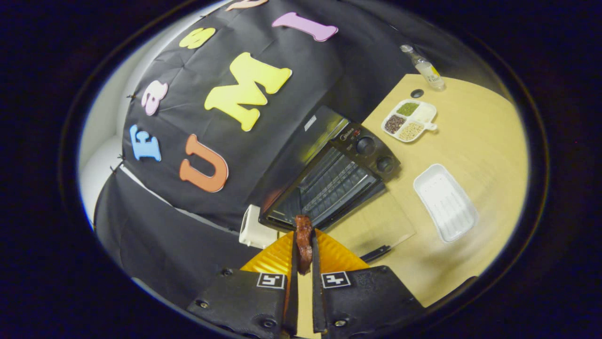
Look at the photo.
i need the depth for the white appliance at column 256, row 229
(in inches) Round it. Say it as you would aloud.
twenty-three inches

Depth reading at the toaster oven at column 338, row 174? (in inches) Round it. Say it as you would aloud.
eighteen inches

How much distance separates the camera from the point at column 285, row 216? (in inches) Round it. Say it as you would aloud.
fifteen inches

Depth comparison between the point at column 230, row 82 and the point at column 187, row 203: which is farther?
the point at column 187, row 203

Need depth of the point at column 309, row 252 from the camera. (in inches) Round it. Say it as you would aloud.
four inches

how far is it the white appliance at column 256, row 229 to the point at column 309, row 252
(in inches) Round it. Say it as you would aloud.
twenty-two inches

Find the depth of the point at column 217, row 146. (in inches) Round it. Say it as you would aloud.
twenty-five inches

